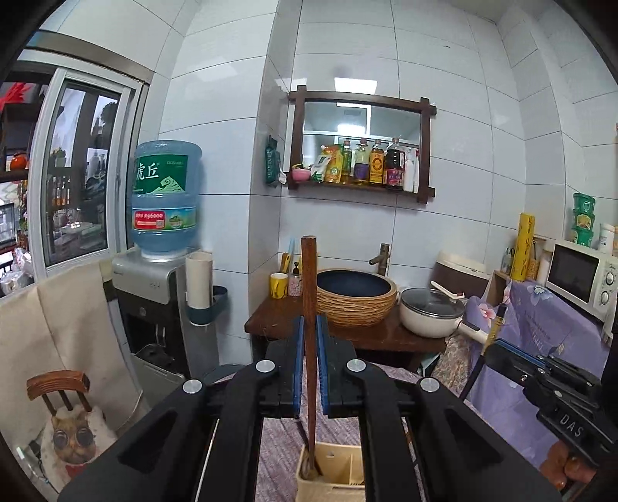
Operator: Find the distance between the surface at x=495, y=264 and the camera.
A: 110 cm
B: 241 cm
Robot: A: 110 cm
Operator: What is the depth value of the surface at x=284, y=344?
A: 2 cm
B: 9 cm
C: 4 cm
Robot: B: 9 cm
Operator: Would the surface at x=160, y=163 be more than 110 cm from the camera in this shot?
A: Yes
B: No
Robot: B: No
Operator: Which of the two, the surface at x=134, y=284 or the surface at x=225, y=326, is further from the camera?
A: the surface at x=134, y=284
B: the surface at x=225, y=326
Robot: B: the surface at x=225, y=326
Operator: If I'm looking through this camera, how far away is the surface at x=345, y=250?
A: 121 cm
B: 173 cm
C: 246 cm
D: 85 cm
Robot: A: 121 cm
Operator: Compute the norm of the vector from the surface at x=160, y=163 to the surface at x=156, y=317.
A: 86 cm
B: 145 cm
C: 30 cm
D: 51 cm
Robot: D: 51 cm
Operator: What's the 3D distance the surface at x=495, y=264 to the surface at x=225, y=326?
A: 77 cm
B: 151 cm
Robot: B: 151 cm
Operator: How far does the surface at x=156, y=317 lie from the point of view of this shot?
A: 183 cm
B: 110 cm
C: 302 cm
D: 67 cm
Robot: D: 67 cm
